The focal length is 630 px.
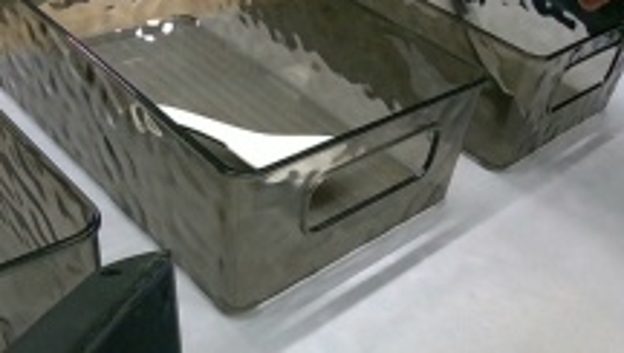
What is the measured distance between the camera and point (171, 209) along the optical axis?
0.870 feet

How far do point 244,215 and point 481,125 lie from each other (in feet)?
0.636

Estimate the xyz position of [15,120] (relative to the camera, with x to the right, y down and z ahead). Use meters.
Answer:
(-0.161, -0.029, 0.362)

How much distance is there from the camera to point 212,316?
265mm

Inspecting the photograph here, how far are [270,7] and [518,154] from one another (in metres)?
0.183

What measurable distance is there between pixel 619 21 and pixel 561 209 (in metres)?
0.165

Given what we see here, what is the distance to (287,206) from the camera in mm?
244

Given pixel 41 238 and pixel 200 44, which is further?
pixel 200 44

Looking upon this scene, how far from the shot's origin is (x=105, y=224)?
303 millimetres

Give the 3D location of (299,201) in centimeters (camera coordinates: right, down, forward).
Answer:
(-0.5, 1.0, 24.8)

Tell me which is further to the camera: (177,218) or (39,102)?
(39,102)

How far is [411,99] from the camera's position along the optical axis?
347mm

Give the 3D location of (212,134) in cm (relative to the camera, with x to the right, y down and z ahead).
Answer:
(-5.2, -2.1, 34.1)

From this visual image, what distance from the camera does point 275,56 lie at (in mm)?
428

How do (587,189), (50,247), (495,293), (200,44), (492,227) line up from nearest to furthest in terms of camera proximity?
(50,247), (495,293), (492,227), (587,189), (200,44)

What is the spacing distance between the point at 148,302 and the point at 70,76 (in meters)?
0.238

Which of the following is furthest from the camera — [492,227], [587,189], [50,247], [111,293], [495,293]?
[587,189]

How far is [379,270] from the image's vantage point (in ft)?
0.975

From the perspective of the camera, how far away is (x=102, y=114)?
285 mm

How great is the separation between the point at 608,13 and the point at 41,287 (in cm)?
41.2

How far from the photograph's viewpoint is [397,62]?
1.142 ft

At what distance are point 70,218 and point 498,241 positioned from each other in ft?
0.692
